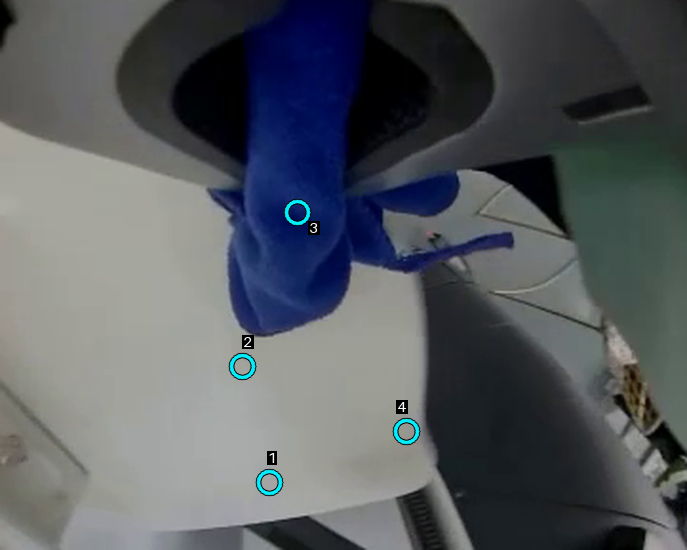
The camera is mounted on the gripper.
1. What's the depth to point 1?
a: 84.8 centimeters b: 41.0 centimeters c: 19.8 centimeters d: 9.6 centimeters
c
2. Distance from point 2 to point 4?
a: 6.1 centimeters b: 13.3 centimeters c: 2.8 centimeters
b
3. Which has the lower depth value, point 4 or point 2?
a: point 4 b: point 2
b
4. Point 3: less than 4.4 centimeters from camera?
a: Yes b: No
b
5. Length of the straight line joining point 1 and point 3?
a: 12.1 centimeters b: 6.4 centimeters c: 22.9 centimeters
c
